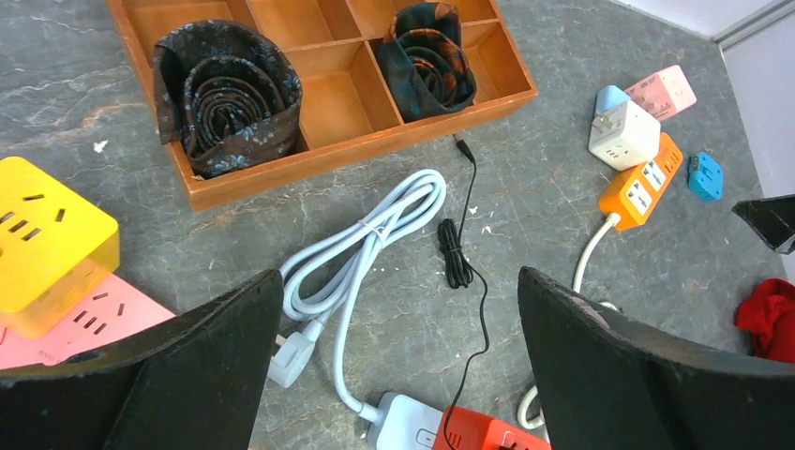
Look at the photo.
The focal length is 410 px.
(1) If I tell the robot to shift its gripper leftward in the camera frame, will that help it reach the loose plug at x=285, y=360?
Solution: yes
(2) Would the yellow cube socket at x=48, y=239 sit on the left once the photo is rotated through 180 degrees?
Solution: no
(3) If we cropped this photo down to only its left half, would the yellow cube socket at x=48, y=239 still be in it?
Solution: yes
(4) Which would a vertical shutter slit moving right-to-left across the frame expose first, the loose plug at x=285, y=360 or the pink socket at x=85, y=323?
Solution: the loose plug
